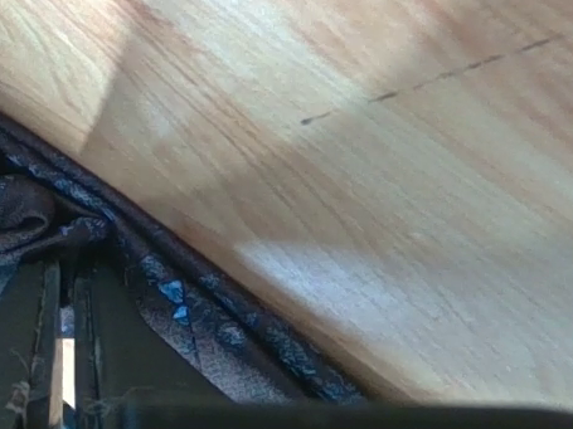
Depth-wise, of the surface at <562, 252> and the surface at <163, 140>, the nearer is the surface at <562, 252>.
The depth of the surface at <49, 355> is 9 cm.
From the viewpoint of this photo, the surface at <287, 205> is 11 cm away.
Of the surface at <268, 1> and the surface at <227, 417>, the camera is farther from the surface at <268, 1>.
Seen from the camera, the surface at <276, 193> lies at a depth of 11 cm.
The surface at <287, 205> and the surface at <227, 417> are 8 cm apart.
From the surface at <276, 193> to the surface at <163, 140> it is 2 cm.
